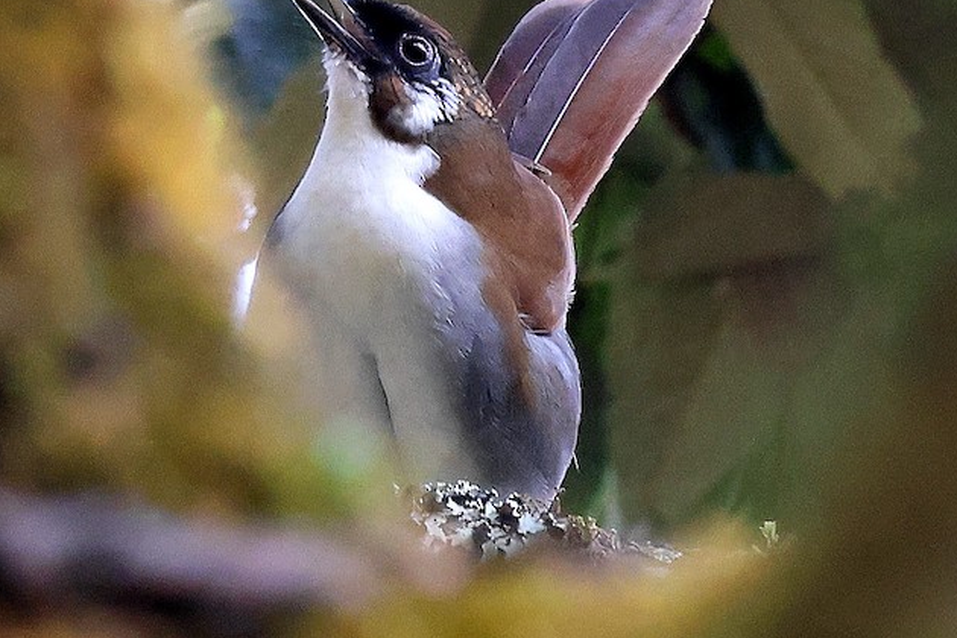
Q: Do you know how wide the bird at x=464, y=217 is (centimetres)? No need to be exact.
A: 6
